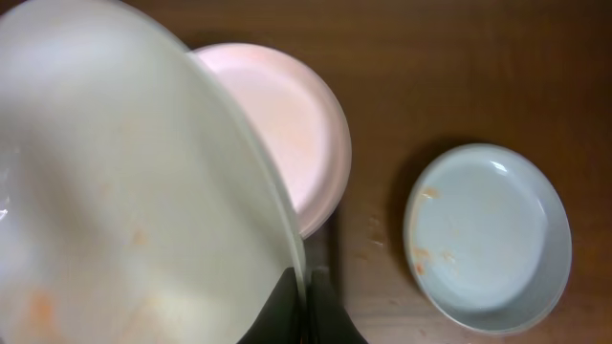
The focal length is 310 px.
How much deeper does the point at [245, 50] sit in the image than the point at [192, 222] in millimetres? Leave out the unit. 161
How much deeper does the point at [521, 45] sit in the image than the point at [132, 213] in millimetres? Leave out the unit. 261
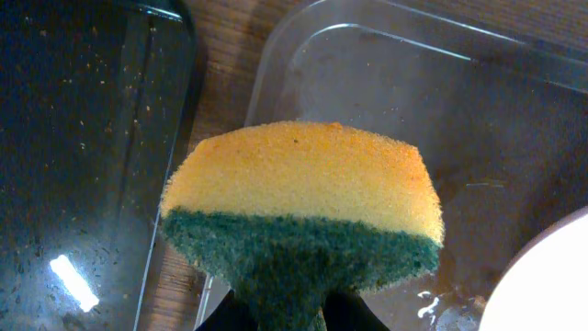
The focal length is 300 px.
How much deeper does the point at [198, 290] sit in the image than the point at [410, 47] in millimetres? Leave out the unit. 28
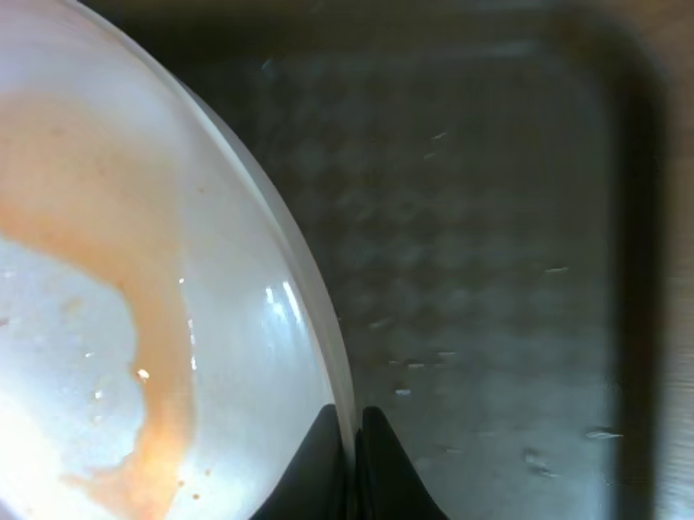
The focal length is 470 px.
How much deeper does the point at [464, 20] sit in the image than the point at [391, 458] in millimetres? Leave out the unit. 109
